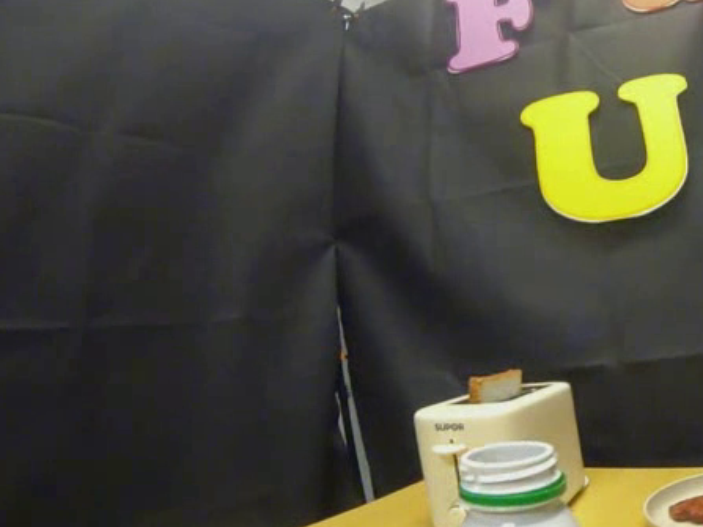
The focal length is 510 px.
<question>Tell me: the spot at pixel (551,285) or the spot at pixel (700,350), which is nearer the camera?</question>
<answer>The spot at pixel (700,350)</answer>
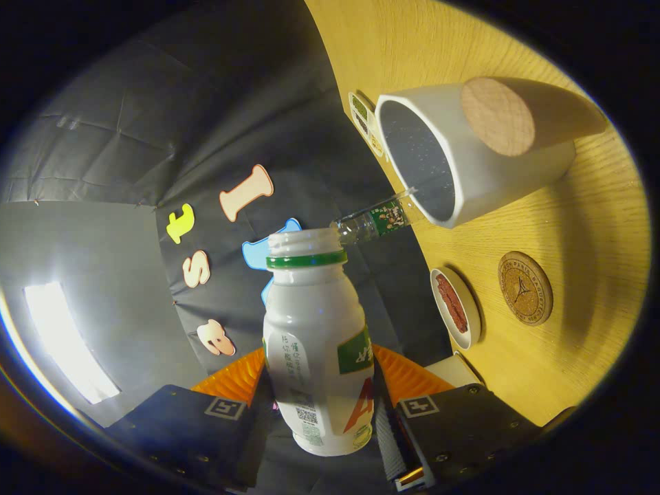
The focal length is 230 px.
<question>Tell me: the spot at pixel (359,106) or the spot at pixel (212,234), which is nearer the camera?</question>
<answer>The spot at pixel (359,106)</answer>
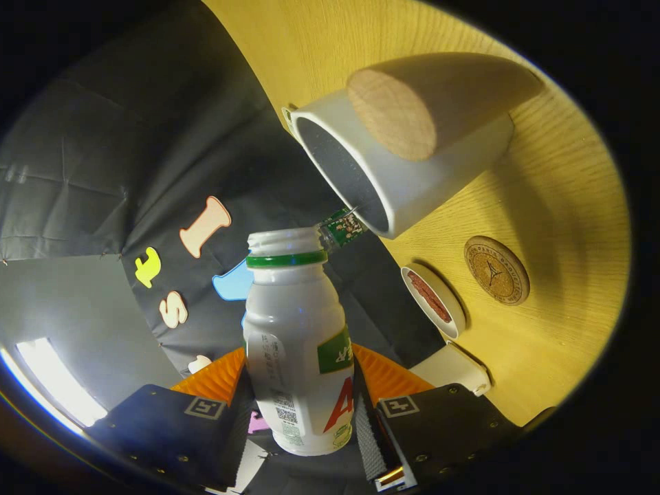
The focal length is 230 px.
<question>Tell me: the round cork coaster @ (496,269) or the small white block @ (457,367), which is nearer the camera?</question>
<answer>The round cork coaster</answer>
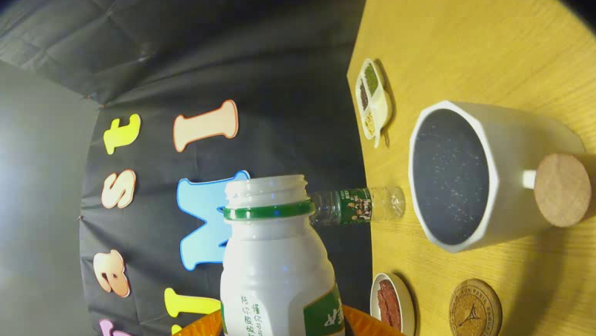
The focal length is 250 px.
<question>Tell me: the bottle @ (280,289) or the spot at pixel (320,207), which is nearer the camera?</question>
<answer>The bottle @ (280,289)</answer>
